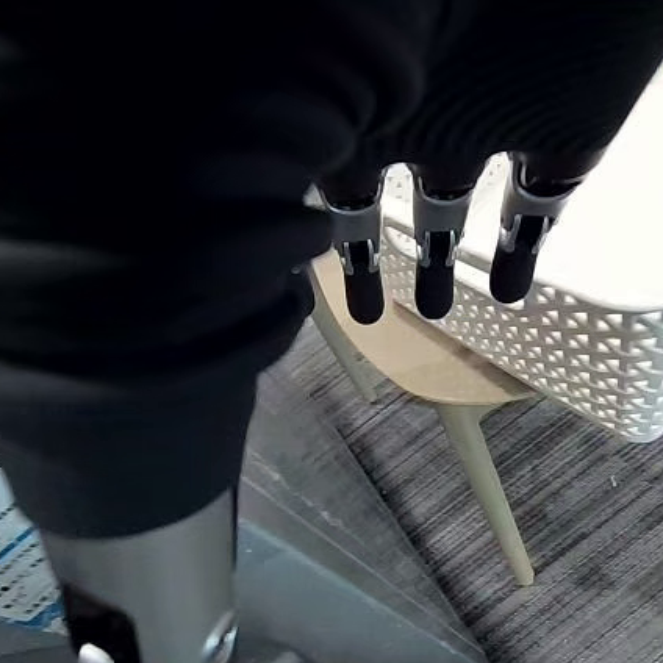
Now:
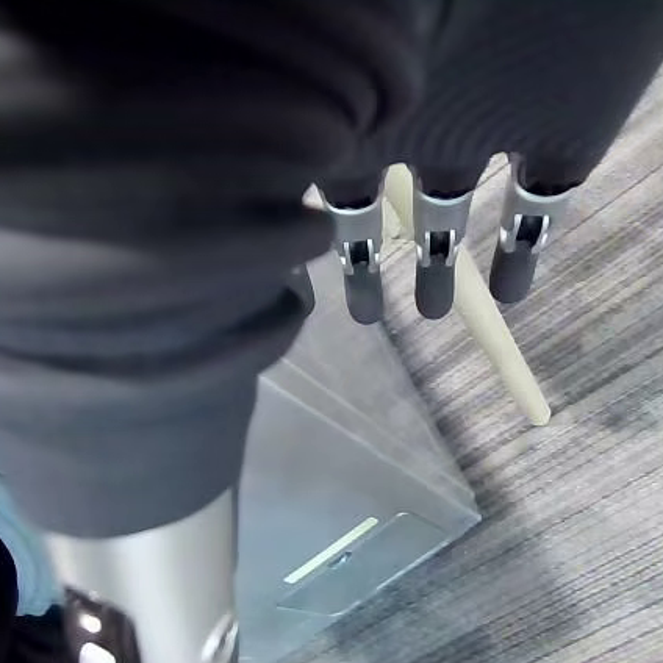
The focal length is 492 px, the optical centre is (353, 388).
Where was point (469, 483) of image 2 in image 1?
[476, 640]
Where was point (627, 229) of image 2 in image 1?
[564, 419]
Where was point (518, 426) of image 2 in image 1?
[508, 585]
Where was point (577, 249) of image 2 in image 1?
[529, 431]
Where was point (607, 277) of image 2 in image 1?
[556, 457]
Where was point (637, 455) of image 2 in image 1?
[604, 610]
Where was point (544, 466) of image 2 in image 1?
[536, 622]
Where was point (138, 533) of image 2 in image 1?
on the gripper
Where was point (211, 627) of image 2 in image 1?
on the gripper
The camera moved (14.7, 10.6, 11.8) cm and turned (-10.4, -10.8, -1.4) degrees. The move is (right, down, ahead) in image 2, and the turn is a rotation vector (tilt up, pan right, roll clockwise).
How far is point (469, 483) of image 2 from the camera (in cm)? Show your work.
Same point in image 1: (476, 640)
Lens distortion: small
With the camera's turn undone = (476, 640) rotated by (10.4, 10.8, 1.4) degrees = (562, 552)
Shift in x = 562 - 469 = 93 px
Pixels from centre = 562 - 353 = 209 px
Depth = (focal length × move right - pixels from centre × move ahead) / shift = (492 × 14.7 - 209 × 11.8) / 93 = (7232.4 - 2466.2) / 93 = 4766.2 / 93 = 51.2 cm
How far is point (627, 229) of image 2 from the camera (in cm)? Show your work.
Same point in image 1: (564, 419)
Lens distortion: small
With the camera's turn undone = (564, 419) rotated by (10.4, 10.8, 1.4) degrees = (687, 335)
Shift in y = 335 - 229 = 106 px
Pixels from centre = 335 - 388 = -53 px
Depth = (focal length × move down - pixels from centre × move ahead) / shift = (492 × 10.6 - (-53) × 11.8) / 106 = (5215.2 - (-625.4)) / 106 = 5840.6 / 106 = 55.1 cm
